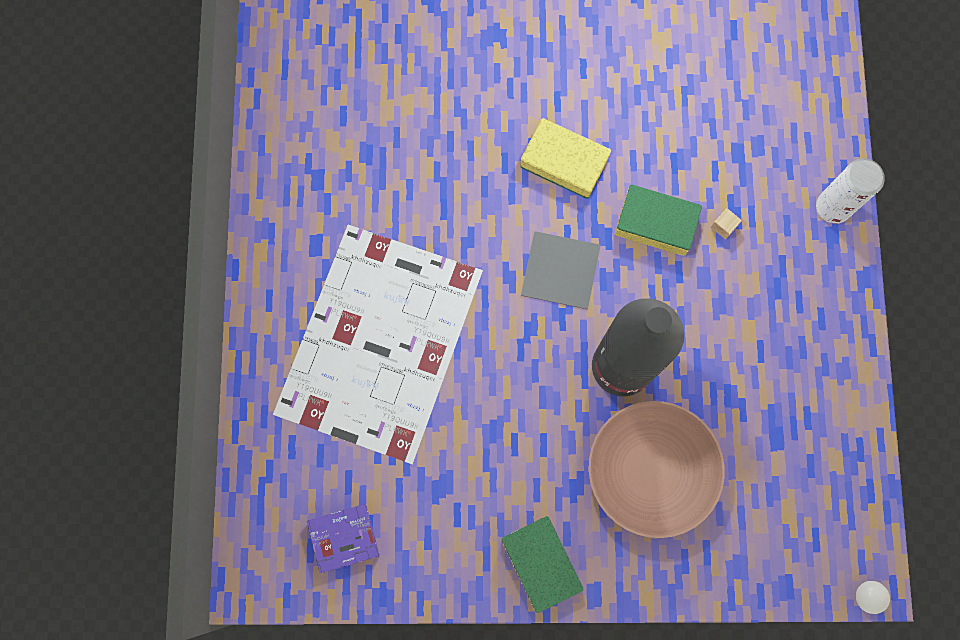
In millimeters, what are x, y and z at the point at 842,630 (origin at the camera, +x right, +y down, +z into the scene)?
(797, 682, 2280)

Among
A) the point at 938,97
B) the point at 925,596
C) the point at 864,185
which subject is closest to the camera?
the point at 864,185

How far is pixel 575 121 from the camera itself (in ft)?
5.11

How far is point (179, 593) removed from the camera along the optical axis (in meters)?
1.29

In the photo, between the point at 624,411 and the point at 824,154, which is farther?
the point at 824,154

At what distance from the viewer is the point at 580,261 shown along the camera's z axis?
150.9 centimetres

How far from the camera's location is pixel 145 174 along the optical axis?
2.51 m

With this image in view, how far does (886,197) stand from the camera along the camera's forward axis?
2.49 meters

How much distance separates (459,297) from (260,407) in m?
0.32

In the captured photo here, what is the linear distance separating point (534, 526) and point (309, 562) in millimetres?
313

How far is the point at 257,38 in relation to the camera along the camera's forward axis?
1.59 meters

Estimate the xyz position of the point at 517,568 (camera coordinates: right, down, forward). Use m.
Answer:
(0.050, 0.333, 1.391)

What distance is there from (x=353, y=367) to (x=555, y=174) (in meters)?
0.40

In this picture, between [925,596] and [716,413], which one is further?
[925,596]

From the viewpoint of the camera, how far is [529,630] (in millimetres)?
2281

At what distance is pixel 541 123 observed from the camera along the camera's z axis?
152.0cm

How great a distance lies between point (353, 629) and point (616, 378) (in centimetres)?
119.7

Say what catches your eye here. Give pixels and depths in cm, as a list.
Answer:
- tile (560,270): 150.6 cm
- sponge (542,564): 139.2 cm
